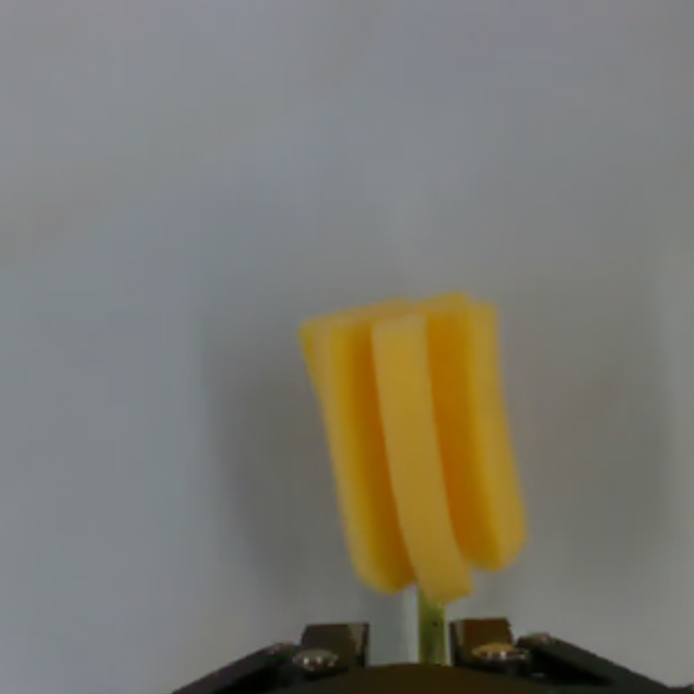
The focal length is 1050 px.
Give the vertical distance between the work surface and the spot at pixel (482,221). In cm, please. 0.0 cm
